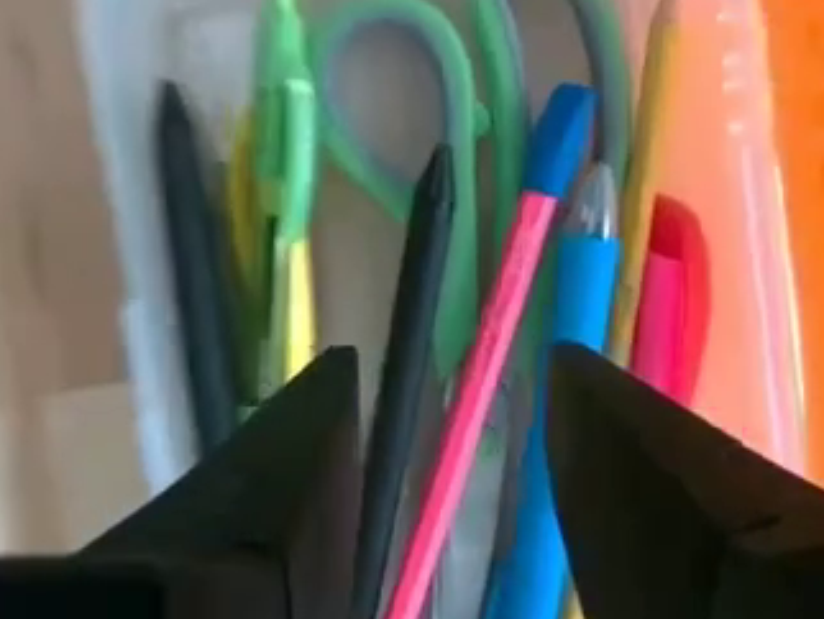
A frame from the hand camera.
Query: To reach the blue cap near 561,134 starting at the black pen near 180,147, which would be the wrong way to move in the image, right or left?
(A) right
(B) left
Result: (B)
Query: After a horizontal flip of this photo, the gripper would be on which side of the black pen near 180,147: left or right?
(A) right
(B) left
Result: (B)
